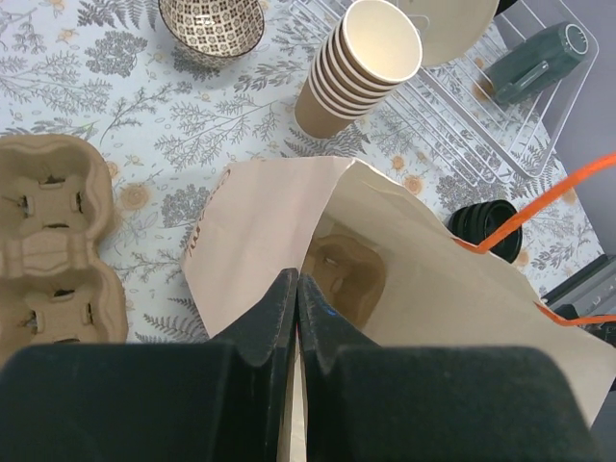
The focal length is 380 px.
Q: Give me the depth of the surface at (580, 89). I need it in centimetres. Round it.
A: It's 65 cm away.
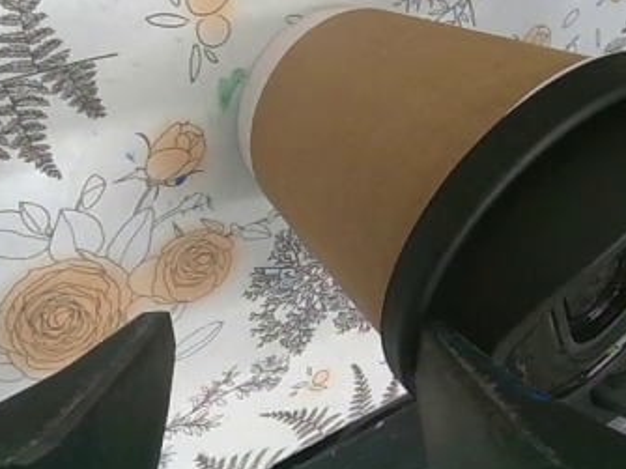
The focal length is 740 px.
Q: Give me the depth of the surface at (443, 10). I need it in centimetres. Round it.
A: It's 23 cm away.
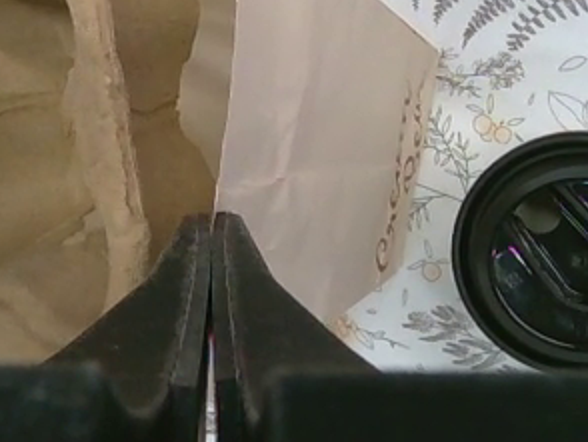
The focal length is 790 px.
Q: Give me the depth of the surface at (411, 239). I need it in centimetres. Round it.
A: It's 41 cm away.
